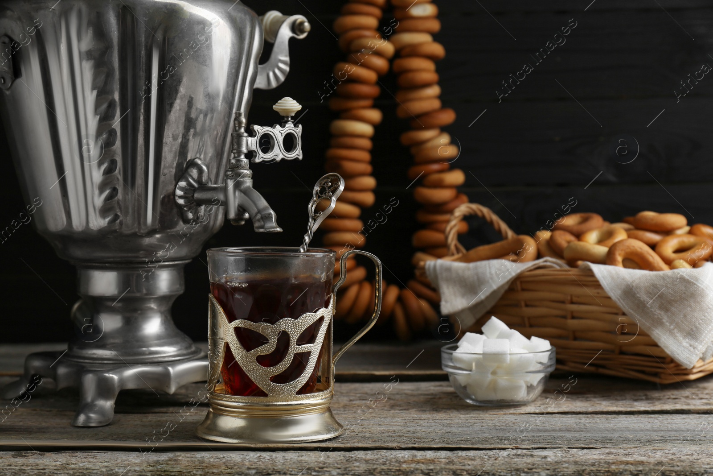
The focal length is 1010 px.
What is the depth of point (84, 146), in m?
0.61
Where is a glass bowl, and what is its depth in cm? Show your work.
Pixel: (497, 375)
Edge pixels: (442, 367), (547, 377)
Size in pixels = sqrt((547 - 442)**2 + (377 - 367)**2) = 105 px
True size ~ 6.7 cm
Depth = focal length * true size / size in pixels = 1010 * 6.7 / 105 = 64.4 cm
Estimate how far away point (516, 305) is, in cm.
74.3
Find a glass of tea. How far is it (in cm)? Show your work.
Pixel: (274, 320)
Edge pixels: (252, 397), (296, 248)
Size in pixels = sqrt((296 - 252)**2 + (397 - 248)**2) = 155 px
True size ~ 8.5 cm
Depth = focal length * true size / size in pixels = 1010 * 8.5 / 155 = 55.4 cm
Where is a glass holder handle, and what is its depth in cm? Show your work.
Pixel: (376, 307)
Edge pixels: (333, 379), (366, 253)
Size in pixels = sqrt((366 - 333)**2 + (379 - 253)**2) = 130 px
True size ~ 7.5 cm
Depth = focal length * true size / size in pixels = 1010 * 7.5 / 130 = 58.3 cm
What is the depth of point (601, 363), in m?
0.71
